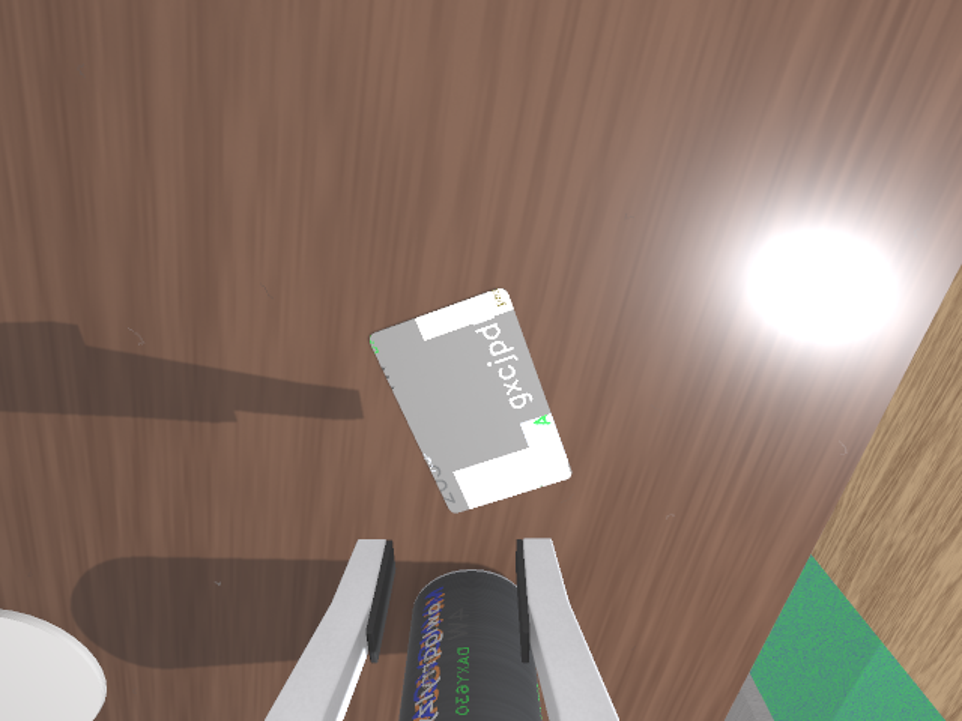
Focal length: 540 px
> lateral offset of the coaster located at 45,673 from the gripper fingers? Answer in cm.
Left 20.0 centimeters.
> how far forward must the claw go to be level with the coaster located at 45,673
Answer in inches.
Approx. 2.1 inches.
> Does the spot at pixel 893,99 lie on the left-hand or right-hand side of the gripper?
Right.
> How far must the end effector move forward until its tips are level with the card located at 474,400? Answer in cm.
Approx. 6.8 centimeters.
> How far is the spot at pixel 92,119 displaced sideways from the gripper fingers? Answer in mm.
Left 116 millimeters.
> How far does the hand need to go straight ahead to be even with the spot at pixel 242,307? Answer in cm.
Approx. 7.0 centimeters.
